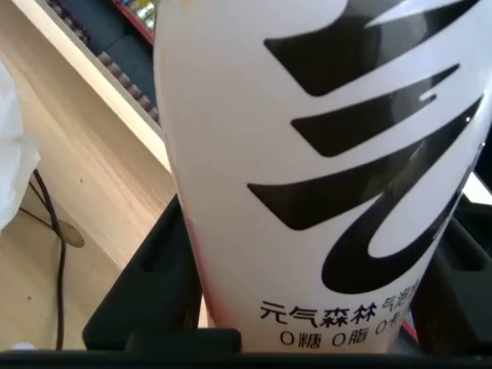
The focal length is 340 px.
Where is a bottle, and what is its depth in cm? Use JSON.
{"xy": [328, 96], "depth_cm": 5.0}
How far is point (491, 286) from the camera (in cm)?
7.4
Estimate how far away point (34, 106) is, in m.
0.444
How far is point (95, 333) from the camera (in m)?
0.063
